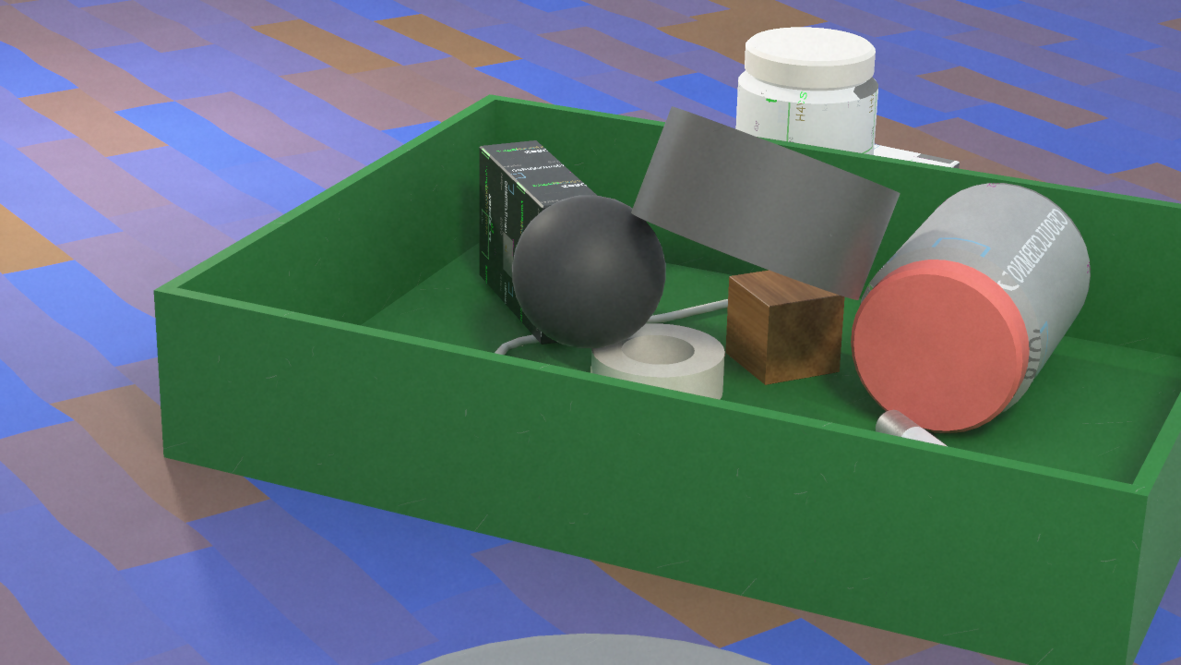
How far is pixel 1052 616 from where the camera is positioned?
0.792 meters

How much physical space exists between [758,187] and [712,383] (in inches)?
4.25

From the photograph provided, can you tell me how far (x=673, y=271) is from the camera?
3.728 feet

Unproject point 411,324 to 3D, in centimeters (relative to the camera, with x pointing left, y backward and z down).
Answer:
(8.4, -106.6, -0.4)

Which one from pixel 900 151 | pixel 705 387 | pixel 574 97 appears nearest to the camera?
pixel 705 387

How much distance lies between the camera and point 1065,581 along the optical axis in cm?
78.5

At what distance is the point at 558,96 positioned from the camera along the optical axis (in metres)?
1.412

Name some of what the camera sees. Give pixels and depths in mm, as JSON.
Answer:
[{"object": "cube", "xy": [782, 327], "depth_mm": 1003}, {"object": "jar", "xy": [971, 308], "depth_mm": 933}]

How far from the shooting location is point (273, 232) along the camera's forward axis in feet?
3.201

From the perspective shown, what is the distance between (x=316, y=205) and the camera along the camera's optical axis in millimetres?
1005

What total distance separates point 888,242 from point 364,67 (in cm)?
48.6

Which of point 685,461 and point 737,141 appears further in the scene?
point 737,141

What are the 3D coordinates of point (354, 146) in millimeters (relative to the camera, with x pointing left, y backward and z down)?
(137, -1315, -108)

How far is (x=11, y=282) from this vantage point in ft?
3.651

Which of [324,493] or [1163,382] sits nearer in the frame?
[324,493]

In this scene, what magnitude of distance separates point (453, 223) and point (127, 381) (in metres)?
0.203

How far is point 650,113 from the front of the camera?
4.542 feet

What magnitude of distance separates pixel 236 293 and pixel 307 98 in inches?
18.11
